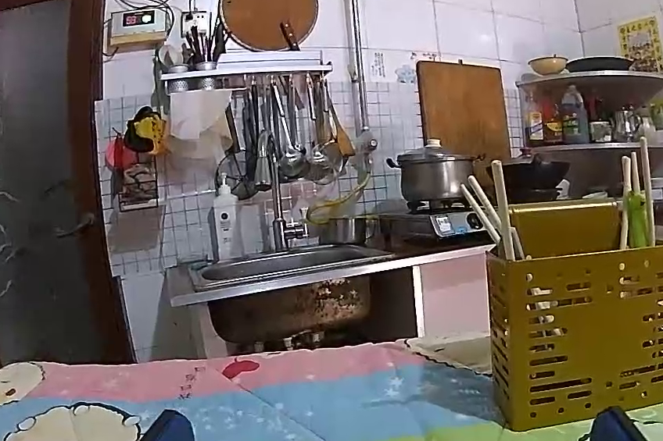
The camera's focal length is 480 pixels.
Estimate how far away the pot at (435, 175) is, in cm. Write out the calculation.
True size: about 22.9 cm
Opposite edges: (401, 171), (474, 170)
Size in pixels = sqrt((474 - 401)^2 + (171 - 170)^2) = 73 px
Depth = focal length * true size / size in pixels = 480 * 22.9 / 73 = 150.6 cm
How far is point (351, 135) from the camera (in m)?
1.693
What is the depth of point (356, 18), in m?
1.651
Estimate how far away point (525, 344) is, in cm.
33.0
